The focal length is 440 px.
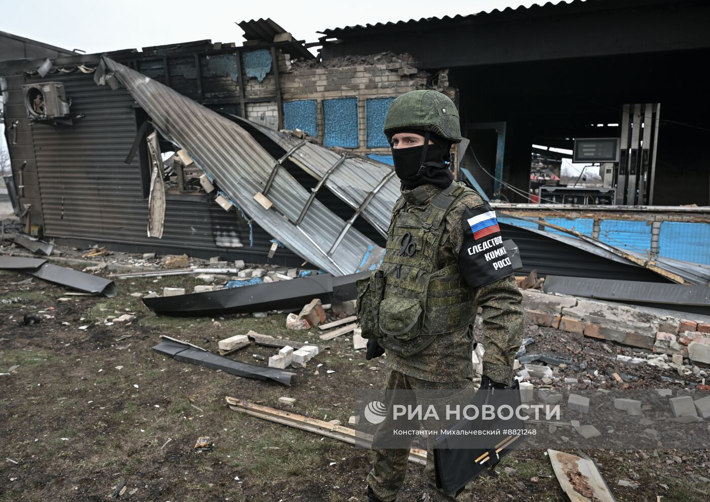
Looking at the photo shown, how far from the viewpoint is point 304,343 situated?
15.7 feet

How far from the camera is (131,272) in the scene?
7.98 metres

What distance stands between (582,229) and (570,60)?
2.89 meters

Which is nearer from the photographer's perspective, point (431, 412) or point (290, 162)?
point (431, 412)

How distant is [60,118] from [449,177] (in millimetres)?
10027

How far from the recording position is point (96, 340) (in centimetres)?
500

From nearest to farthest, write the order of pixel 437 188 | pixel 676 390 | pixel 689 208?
pixel 437 188, pixel 676 390, pixel 689 208

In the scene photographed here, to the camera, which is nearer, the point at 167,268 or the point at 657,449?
the point at 657,449

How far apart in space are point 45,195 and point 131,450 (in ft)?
30.7

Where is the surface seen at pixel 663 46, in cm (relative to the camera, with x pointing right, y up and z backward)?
(439, 291, -623)

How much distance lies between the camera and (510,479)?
8.93ft

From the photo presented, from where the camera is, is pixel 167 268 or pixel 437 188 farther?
pixel 167 268

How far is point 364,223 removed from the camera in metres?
7.15

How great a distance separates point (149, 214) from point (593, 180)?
4086 centimetres

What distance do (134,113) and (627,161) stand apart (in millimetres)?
9199

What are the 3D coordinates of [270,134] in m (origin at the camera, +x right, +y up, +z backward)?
(-1.46, 2.01, -7.54)

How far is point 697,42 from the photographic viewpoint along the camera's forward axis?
19.9ft

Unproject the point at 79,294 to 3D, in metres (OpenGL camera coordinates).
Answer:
(-4.15, -0.65, -6.60)

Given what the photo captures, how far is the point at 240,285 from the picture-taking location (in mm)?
6602

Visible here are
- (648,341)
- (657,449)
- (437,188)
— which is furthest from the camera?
(648,341)

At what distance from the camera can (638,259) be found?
6156 mm

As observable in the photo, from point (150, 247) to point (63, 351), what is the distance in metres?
4.84

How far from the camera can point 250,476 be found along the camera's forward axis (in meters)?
2.75
